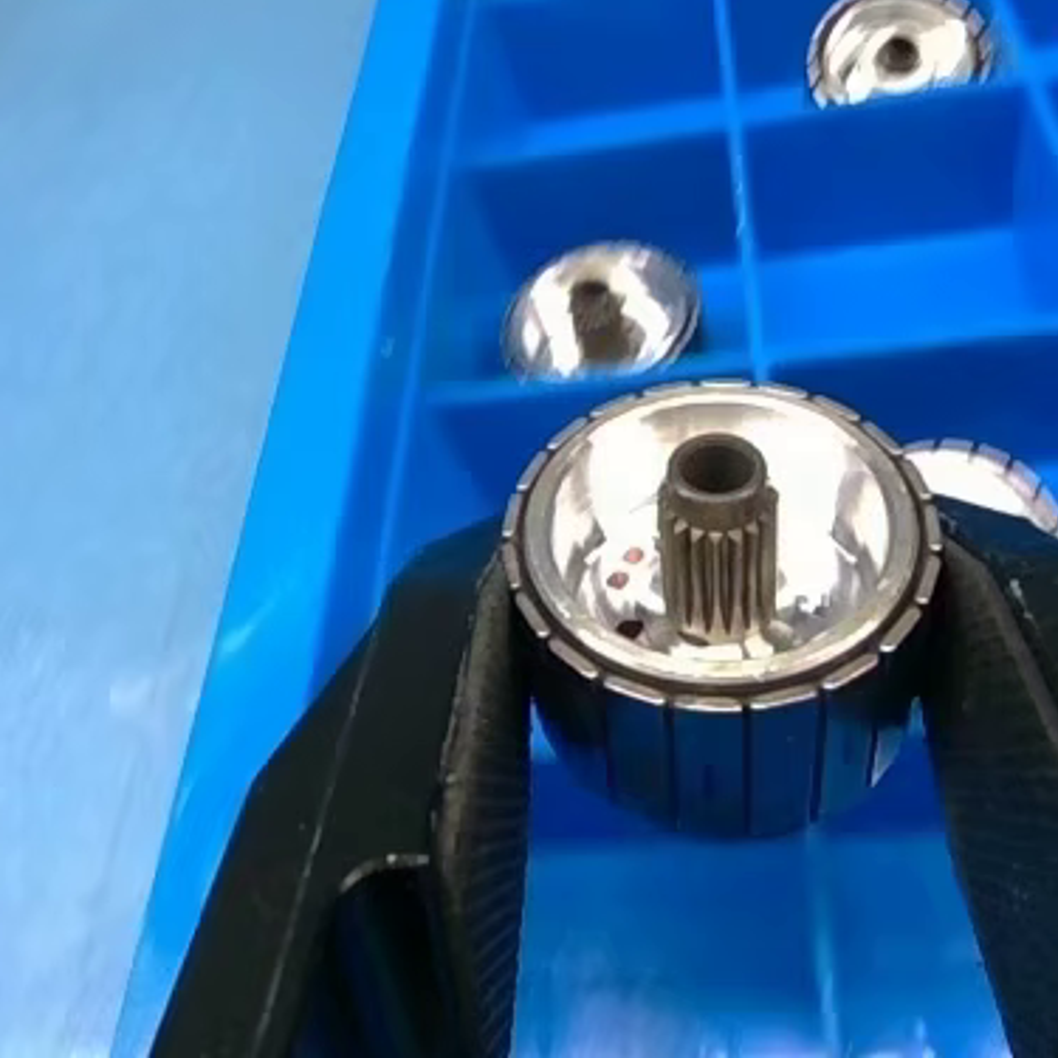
[request] For my lab report, what is the width of the flanged metal roller?
[reply] 31 mm.
[request] The flanged metal roller — depth?
[reply] 85 mm.
